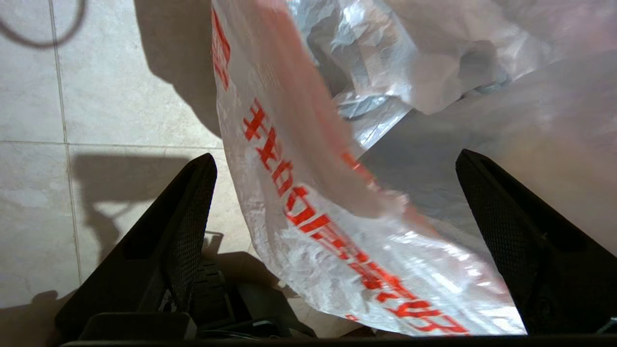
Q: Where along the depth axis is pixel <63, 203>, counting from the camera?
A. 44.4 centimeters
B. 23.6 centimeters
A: A. 44.4 centimeters
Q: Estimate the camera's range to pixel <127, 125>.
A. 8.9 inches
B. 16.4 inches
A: B. 16.4 inches
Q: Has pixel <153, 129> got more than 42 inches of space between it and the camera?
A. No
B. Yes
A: A. No
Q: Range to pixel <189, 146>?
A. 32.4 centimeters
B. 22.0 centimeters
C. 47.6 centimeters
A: C. 47.6 centimeters
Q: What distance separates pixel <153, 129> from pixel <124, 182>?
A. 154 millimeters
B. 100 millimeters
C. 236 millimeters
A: B. 100 millimeters
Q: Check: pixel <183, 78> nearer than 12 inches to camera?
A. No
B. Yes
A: A. No
